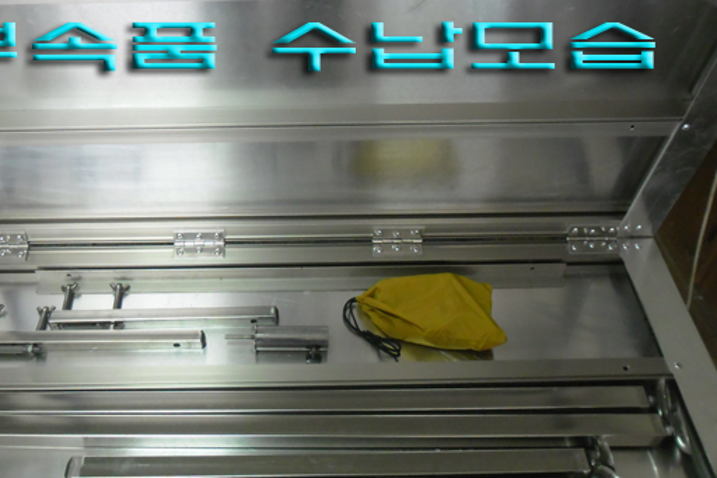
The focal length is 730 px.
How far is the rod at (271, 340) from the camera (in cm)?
103.1
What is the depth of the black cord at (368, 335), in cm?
104.1
